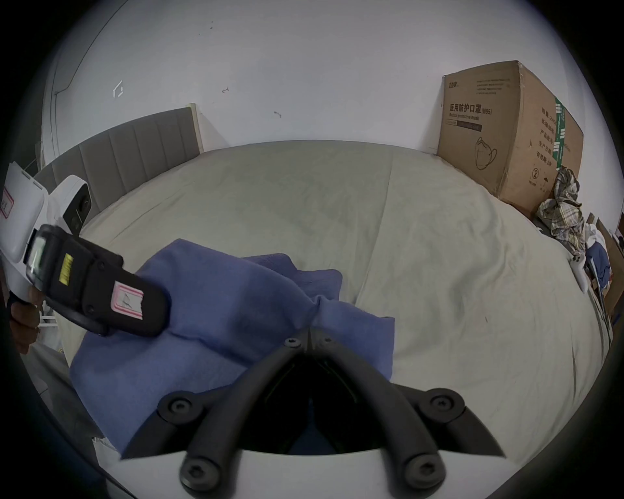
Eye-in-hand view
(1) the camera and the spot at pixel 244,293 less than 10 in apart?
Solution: Yep
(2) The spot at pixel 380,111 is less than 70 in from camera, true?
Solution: Yep
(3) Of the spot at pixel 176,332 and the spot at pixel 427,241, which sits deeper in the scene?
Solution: spot at pixel 427,241
